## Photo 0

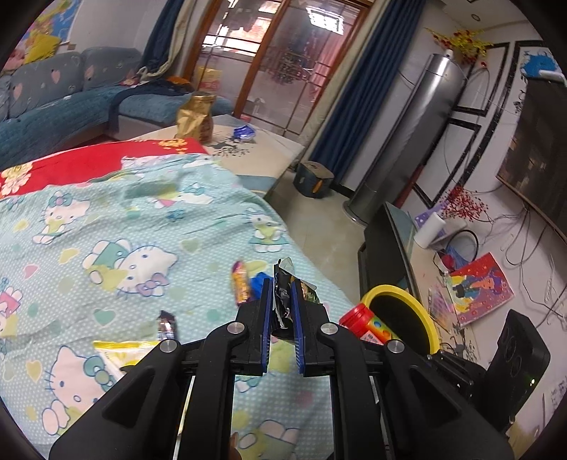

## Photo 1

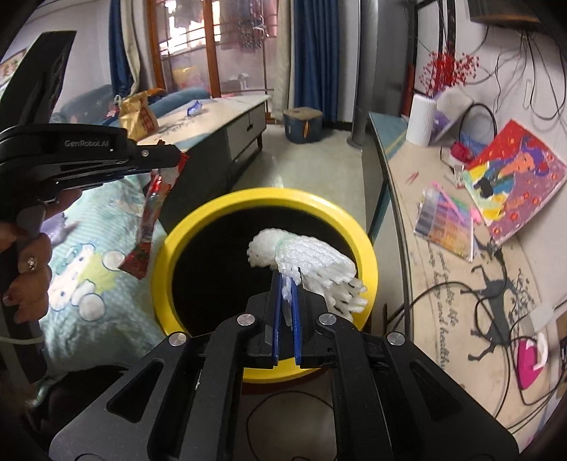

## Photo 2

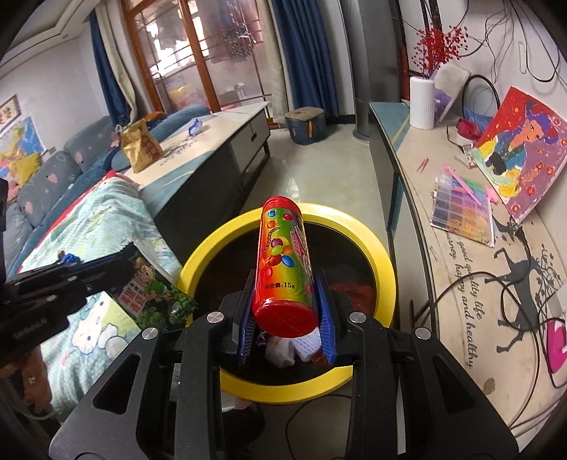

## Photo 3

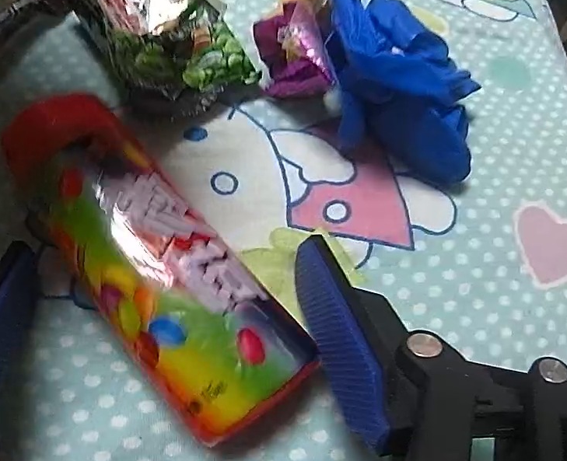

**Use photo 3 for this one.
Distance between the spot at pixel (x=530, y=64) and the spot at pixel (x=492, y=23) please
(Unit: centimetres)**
About 2.8 cm

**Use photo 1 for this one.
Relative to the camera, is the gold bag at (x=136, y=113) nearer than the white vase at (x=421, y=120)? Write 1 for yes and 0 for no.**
0

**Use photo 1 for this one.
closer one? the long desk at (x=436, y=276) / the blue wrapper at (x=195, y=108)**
The long desk

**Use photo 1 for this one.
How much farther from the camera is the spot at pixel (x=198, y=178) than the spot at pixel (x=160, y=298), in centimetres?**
About 64.1 cm

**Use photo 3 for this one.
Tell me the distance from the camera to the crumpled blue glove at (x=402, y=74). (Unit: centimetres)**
About 12.4 cm

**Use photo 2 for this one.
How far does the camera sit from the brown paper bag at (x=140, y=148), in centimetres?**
About 88.7 cm

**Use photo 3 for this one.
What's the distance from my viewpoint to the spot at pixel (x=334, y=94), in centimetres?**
About 13.4 cm

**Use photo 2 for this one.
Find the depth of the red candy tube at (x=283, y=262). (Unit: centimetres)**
About 9.9 cm

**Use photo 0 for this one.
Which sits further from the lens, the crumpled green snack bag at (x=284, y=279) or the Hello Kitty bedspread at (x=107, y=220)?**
The Hello Kitty bedspread

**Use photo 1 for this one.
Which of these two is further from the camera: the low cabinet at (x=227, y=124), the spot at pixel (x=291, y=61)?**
The spot at pixel (x=291, y=61)

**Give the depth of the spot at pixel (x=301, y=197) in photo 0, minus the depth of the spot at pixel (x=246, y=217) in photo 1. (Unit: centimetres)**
148.9 cm

